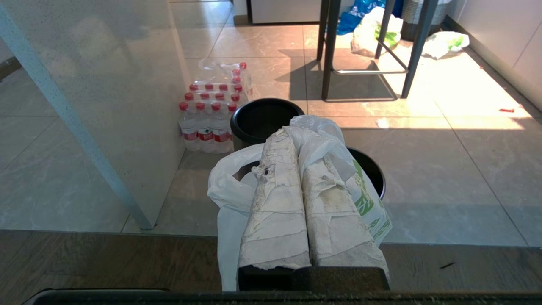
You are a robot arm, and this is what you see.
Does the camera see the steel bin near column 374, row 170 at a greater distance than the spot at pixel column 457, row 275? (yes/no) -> no
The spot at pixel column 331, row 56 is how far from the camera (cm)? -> approximately 122.8 centimeters
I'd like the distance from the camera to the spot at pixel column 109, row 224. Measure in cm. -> approximately 90.0 centimeters
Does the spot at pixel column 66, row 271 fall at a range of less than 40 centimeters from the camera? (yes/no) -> no
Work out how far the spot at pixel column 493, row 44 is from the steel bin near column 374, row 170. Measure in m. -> approximately 1.495 meters
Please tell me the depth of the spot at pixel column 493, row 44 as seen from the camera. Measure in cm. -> approximately 153.2 centimeters
